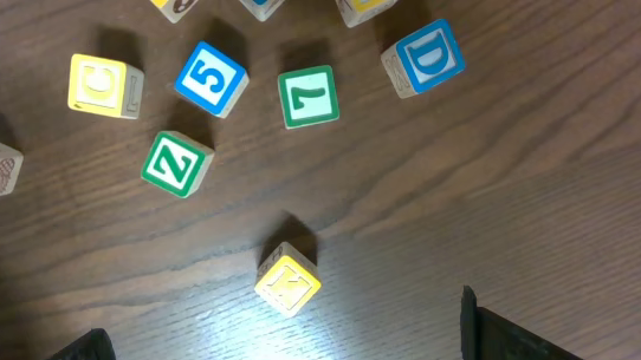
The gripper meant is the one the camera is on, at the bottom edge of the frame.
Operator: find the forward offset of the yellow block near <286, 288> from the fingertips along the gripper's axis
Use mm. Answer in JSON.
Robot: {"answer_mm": 122}
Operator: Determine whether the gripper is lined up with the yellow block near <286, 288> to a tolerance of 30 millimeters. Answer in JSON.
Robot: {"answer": false}
